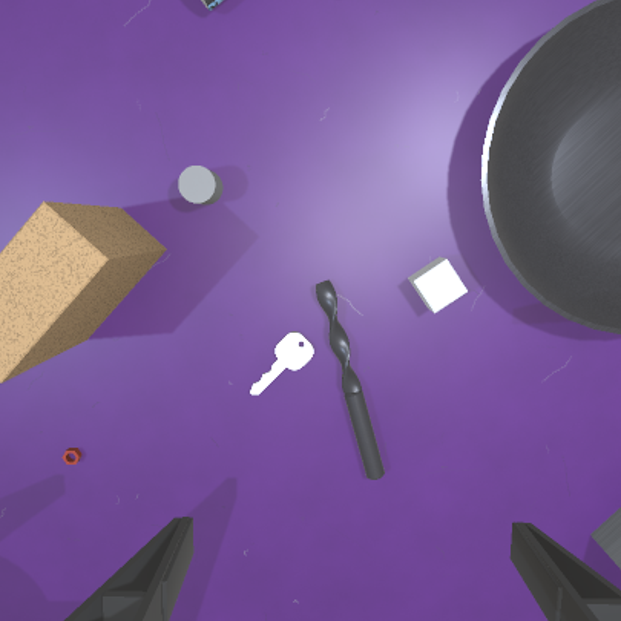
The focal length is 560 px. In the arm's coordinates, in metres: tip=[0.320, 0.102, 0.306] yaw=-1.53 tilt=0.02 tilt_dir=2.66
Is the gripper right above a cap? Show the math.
Cap: at (200, 184)
Where the gripper would land: (329, 338)
Offset right in the picture ≈ -0.073 m
Offset up in the picture ≈ 0.089 m
Picture right, in the arm's axes = (cos(yaw), sin(yaw)) = (cos(-1.53), sin(-1.53)) = (0.041, -0.999)
Picture up, in the arm's axes = (-sin(yaw), cos(yaw)) = (0.999, 0.041)
Move = offset right × picture right + offset up × picture up = -0.073 × (0.041, -0.999) + 0.089 × (0.999, 0.041) = (0.086, 0.077) m
Target = tip + move = (0.320, 0.102) + (0.086, 0.077) = (0.406, 0.179) m
Distance to move = √(0.086² + 0.077²) = 0.115 m
Lined up (within 0.02 m)? 0.115 ≥ 0.02, so no
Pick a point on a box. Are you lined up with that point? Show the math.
Box: at (51, 287)
Where the gripper would land: (329, 338)
Offset right in the picture ≈ -0.126 m
Offset up in the picture ≈ 0.039 m
Picture right, in the arm's axes = (cos(yaw), sin(yaw)) = (cos(-1.53), sin(-1.53)) = (0.041, -0.999)
Picture up, in the arm's axes = (-sin(yaw), cos(yaw)) = (0.999, 0.041)
Move = offset right × picture right + offset up × picture up = -0.126 × (0.041, -0.999) + 0.039 × (0.999, 0.041) = (0.034, 0.127) m
Target = tip + move = (0.320, 0.102) + (0.034, 0.127) = (0.354, 0.229) m
Distance to move = √(0.034² + 0.127²) = 0.131 m
Lined up (within 0.02 m)? 0.131 ≥ 0.02, so no
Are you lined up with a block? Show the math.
Block: at (437, 284)
Where the gripper would land: (329, 338)
Offset right in the picture ≈ 0.061 m
Offset up in the picture ≈ 0.036 m
Picture right, in the arm's axes = (cos(yaw), sin(yaw)) = (cos(-1.53), sin(-1.53)) = (0.041, -0.999)
Picture up, in the arm's axes = (-sin(yaw), cos(yaw)) = (0.999, 0.041)
Move = offset right × picture right + offset up × picture up = 0.061 × (0.041, -0.999) + 0.036 × (0.999, 0.041) = (0.038, -0.059) m
Target = tip + move = (0.320, 0.102) + (0.038, -0.059) = (0.358, 0.043) m
Distance to move = √(0.038² + (-0.059)²) = 0.070 m
Lined up (within 0.02 m)? 0.070 ≥ 0.02, so no
